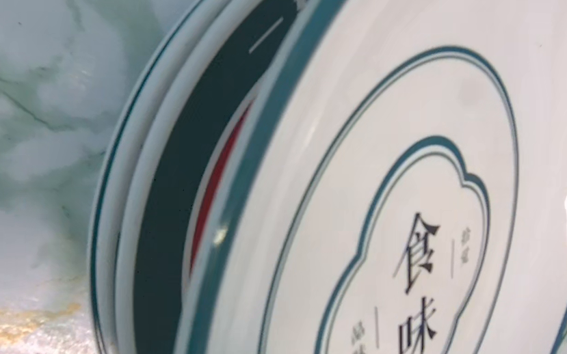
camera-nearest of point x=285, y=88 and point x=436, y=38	Point x=285, y=88
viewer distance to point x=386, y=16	0.087 metres
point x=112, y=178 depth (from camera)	0.110 metres
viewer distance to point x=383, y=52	0.091 metres
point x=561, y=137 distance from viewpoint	0.164 metres
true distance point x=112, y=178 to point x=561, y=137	0.143 metres
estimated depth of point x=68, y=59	0.113 metres
